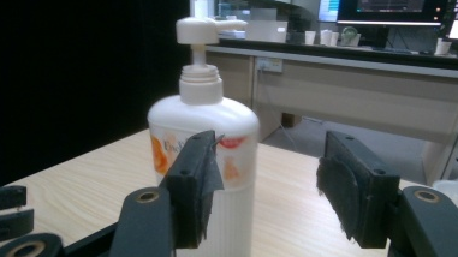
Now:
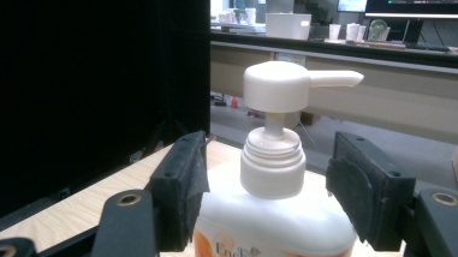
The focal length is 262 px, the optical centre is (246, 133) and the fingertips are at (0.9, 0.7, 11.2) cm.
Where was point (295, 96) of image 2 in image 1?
[205, 34]
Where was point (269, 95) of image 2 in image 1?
[189, 33]
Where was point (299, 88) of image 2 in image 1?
[207, 29]
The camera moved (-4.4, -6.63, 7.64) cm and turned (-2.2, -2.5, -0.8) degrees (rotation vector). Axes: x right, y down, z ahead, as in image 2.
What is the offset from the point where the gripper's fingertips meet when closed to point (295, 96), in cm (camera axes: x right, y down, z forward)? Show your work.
Same point in image 1: (205, 34)
Lens distortion: small
Without the rotation = (205, 34) rotated by (2.2, 2.5, 0.8) degrees = (218, 22)
Shift in x = 218 - 295 = -77 px
Pixels from centre = 218 - 246 = -28 px
Depth = (focal length · move right - pixels from centre · move ahead) / shift = (262 · (-4.4) - (-28) · 7.64) / (-77) = (-1152.8 - (-213.92)) / (-77) = -938.88 / (-77) = 12.2 cm
Right of the camera = (x - centre x) · depth / focal length = (295 - 246) · 12.2 / 262 = 2.3 cm
Down from the camera = (y - centre y) · depth / focal length = (96 - 133) · 12.2 / 262 = -1.7 cm
From the fingertips = (right, down, depth) - fingertips = (2.3, -1.7, 12.2) - (0.9, 0.7, 11.2) = (1.4, -2.4, 1.0) cm
Between the fingers? no
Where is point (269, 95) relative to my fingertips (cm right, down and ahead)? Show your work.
Same point in image 1: (189, 33)
Lens distortion: small
Without the rotation = (189, 33) rotated by (2.2, 2.5, 0.8) degrees = (202, 21)
Shift in y = 21 - 95 = -74 px
Pixels from centre = 21 - 133 = -112 px
Depth = (focal length · move down - pixels from centre · move ahead) / shift = (262 · (-6.63) - (-112) · 7.64) / (-74) = (-1737.06 - (-855.68)) / (-74) = -881.38 / (-74) = 11.9 cm
Right of the camera = (x - centre x) · depth / focal length = (269 - 246) · 11.9 / 262 = 1.0 cm
Down from the camera = (y - centre y) · depth / focal length = (95 - 133) · 11.9 / 262 = -1.7 cm
From the fingertips = (right, down, depth) - fingertips = (1.0, -1.7, 11.9) - (0.9, 0.7, 11.2) = (0.1, -2.4, 0.7) cm
Between the fingers? no
